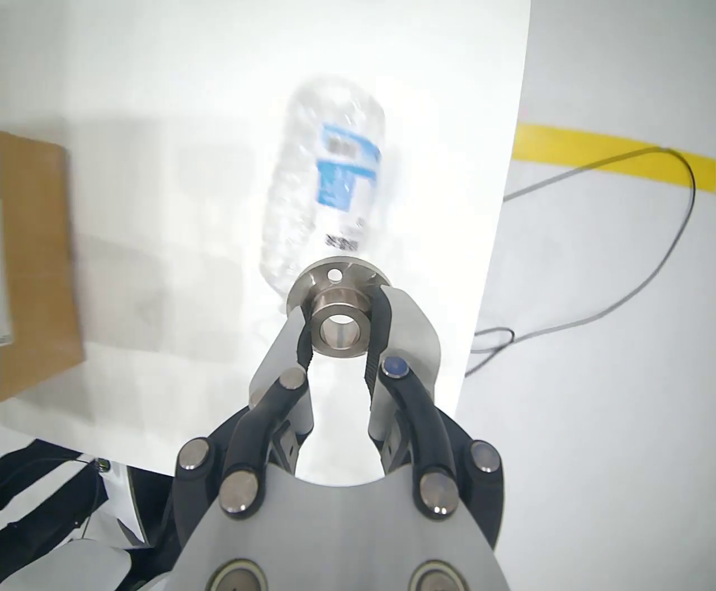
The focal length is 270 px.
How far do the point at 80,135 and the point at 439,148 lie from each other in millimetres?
341

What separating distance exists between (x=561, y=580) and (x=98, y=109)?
6.524ft

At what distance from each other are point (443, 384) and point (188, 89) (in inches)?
13.89

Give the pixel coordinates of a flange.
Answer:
(359, 278)

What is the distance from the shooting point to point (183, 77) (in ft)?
0.720

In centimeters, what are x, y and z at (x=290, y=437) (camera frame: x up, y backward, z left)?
(-4.3, -8.0, 1.9)

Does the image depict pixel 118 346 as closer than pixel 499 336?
Yes

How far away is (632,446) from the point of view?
0.893 meters

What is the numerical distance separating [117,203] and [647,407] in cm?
146.3

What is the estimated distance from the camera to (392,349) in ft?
0.295

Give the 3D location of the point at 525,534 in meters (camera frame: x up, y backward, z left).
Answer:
(-0.939, -1.003, -0.671)

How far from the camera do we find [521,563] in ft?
3.402

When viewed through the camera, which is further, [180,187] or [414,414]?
[180,187]

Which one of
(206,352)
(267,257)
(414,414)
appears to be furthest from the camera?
(206,352)

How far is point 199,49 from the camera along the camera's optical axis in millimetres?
213

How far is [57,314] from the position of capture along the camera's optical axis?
0.865ft

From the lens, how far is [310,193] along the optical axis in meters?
0.181

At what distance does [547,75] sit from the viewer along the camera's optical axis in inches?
27.83
